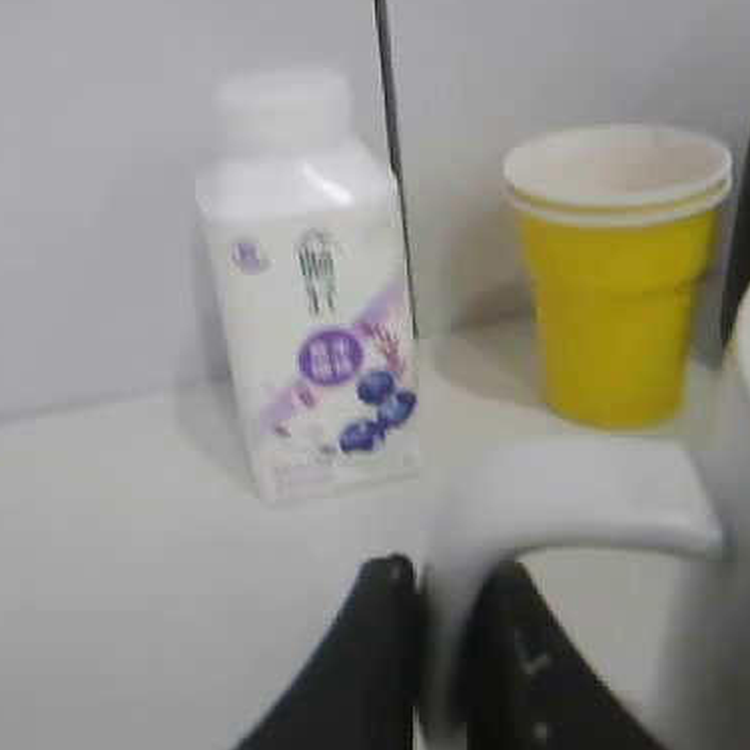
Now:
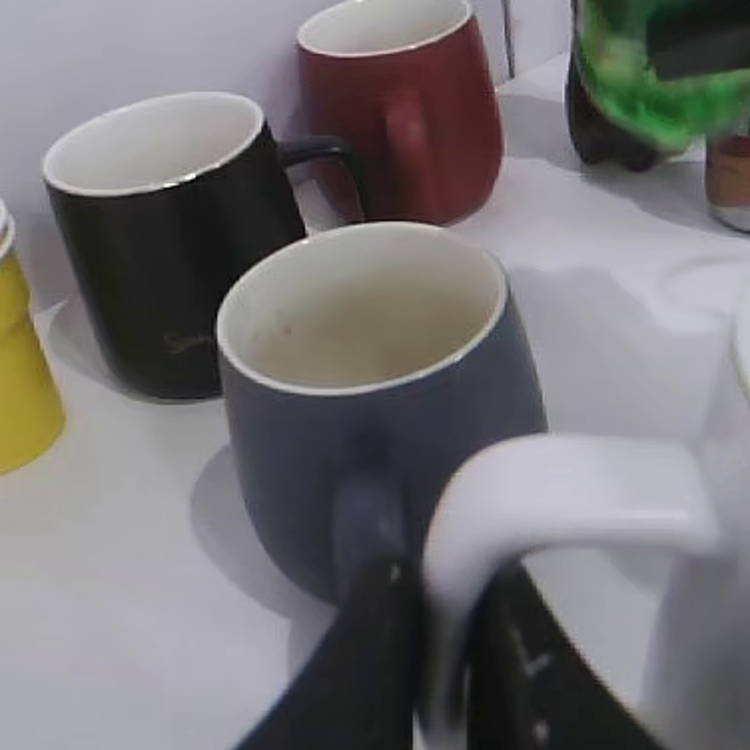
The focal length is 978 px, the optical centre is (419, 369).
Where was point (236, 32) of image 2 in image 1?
out of view
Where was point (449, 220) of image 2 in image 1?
out of view
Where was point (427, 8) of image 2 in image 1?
out of view
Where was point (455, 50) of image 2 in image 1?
out of view
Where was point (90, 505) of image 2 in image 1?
hidden
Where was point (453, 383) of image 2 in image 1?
out of view
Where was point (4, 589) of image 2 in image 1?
hidden
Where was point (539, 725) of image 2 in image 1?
on the gripper
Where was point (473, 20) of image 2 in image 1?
out of view
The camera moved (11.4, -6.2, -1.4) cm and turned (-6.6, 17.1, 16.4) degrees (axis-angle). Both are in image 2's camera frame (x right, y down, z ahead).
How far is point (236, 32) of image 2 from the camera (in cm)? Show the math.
Match in image 1: out of view, so can't triangulate
Estimated depth ~ 45.5 cm
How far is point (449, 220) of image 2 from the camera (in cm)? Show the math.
Match in image 1: out of view, so can't triangulate
Estimated depth ~ 44.1 cm
